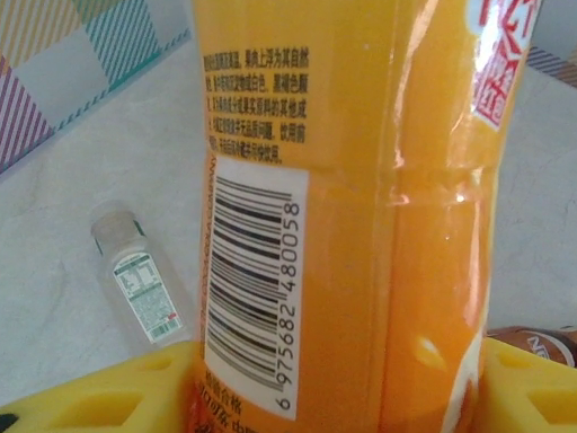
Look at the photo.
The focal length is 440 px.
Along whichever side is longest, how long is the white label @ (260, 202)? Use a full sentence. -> The longest side of the white label @ (260, 202) is approximately 0.033 meters.
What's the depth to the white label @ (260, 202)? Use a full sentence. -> By my estimate, the white label @ (260, 202) is 0.058 meters from the camera.
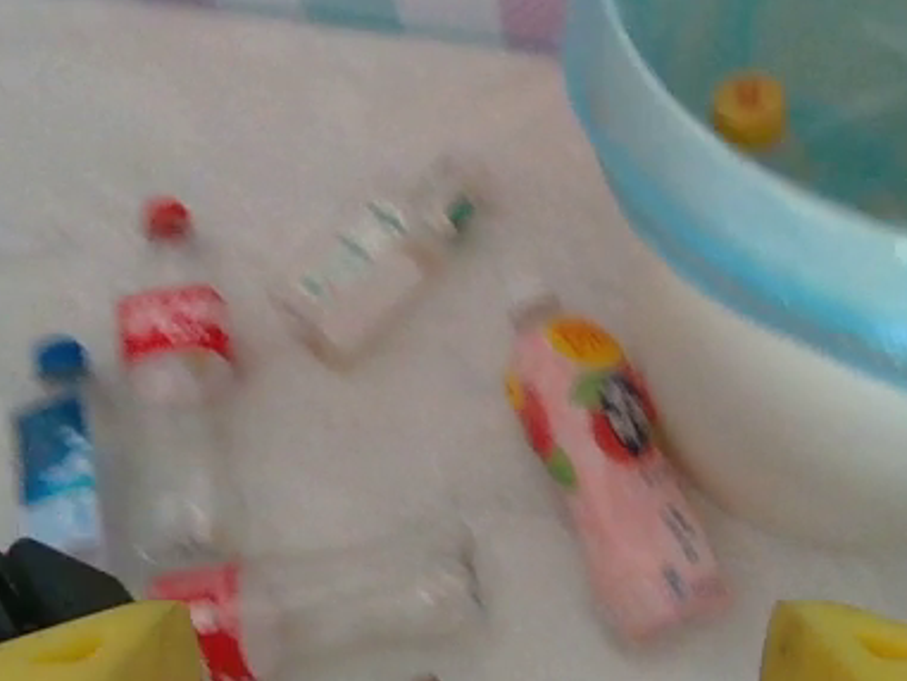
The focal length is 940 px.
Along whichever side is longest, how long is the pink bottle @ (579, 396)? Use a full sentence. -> The longest side of the pink bottle @ (579, 396) is approximately 0.195 meters.
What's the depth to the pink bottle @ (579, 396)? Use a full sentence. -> By my estimate, the pink bottle @ (579, 396) is 0.483 meters from the camera.
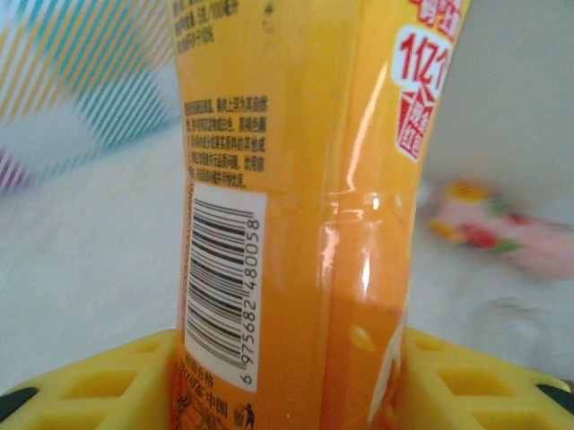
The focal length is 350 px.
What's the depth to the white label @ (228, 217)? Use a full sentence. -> By my estimate, the white label @ (228, 217) is 0.057 meters from the camera.
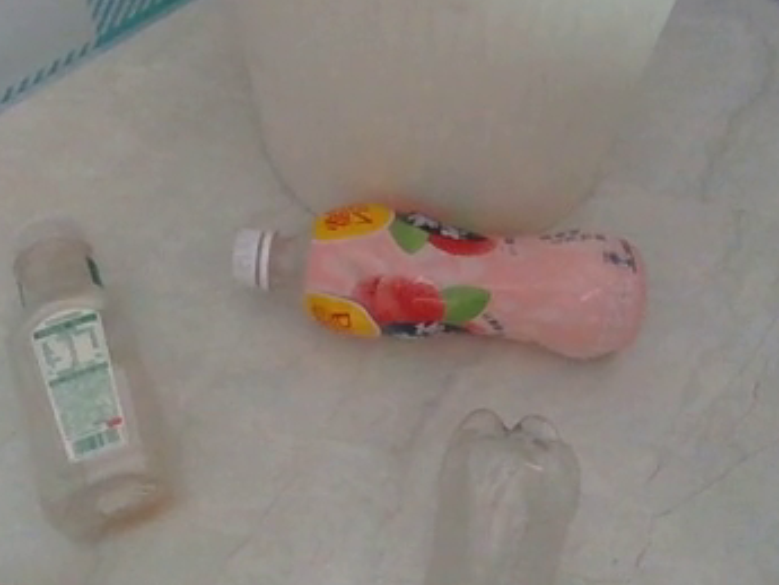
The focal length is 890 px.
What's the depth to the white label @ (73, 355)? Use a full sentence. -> By my estimate, the white label @ (73, 355) is 0.400 meters from the camera.
